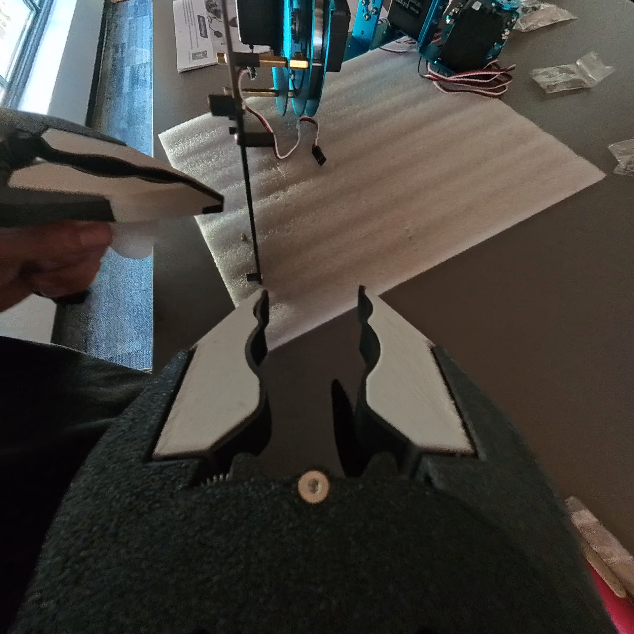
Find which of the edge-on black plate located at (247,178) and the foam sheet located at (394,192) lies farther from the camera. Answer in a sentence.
Out of the edge-on black plate located at (247,178) and the foam sheet located at (394,192), the one further from the camera is the foam sheet.
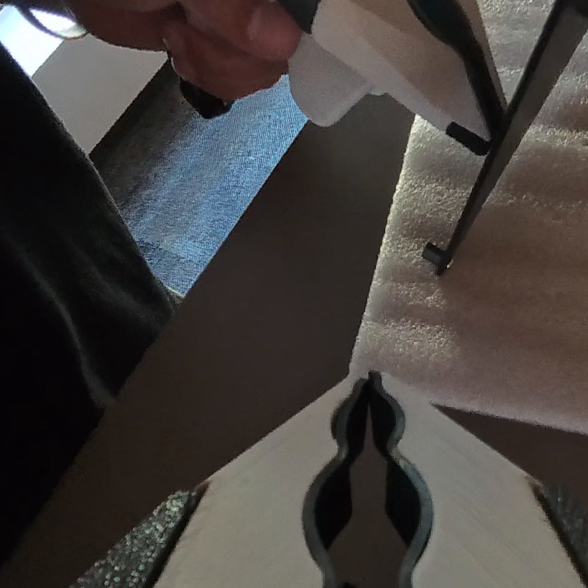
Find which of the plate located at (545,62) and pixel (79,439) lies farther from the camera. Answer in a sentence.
Out of the plate located at (545,62) and pixel (79,439), the one further from the camera is pixel (79,439).
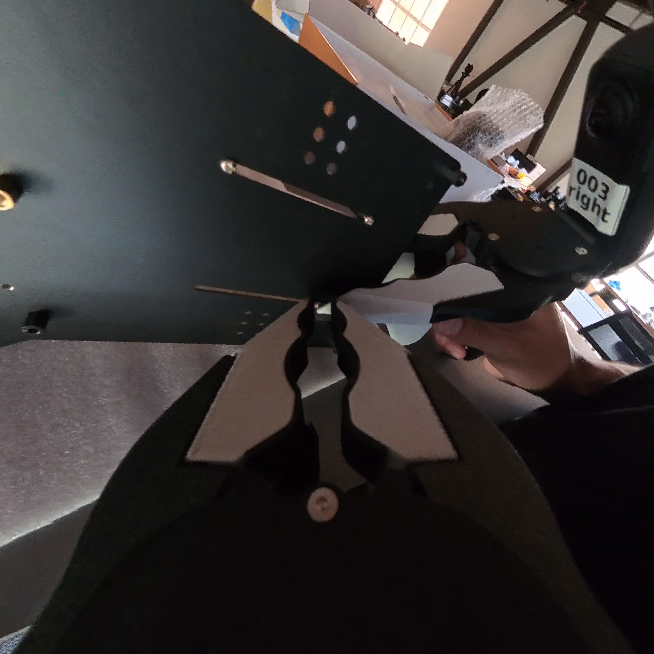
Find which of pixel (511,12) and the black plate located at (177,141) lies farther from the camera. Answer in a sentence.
Out of pixel (511,12) and the black plate located at (177,141), the one further from the camera is pixel (511,12).
